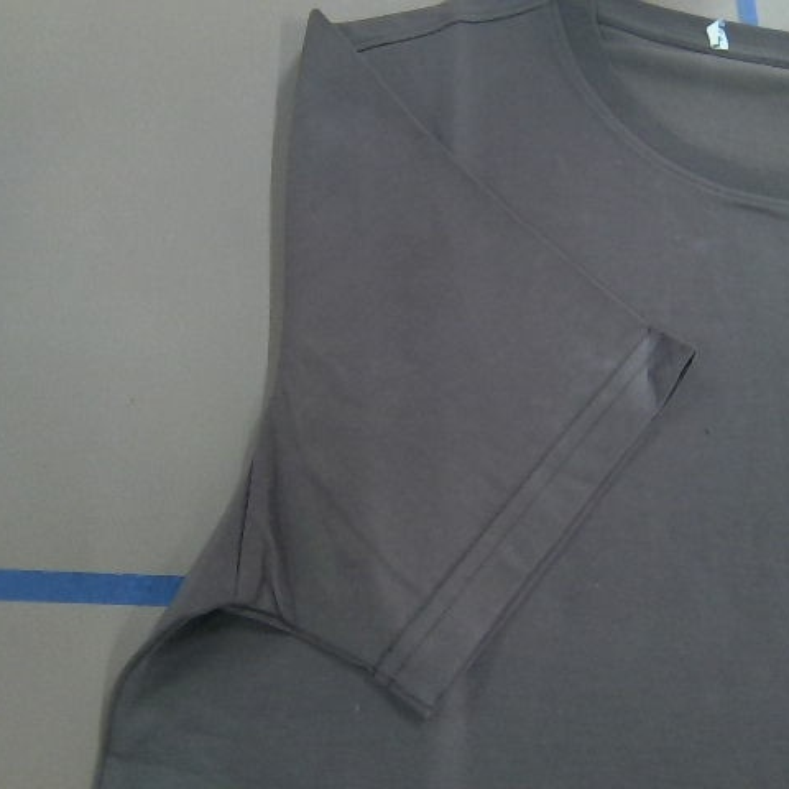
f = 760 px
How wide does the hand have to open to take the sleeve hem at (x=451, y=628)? 23 mm.
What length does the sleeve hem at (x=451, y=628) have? 176 mm.
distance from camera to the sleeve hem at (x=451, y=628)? 262 mm.
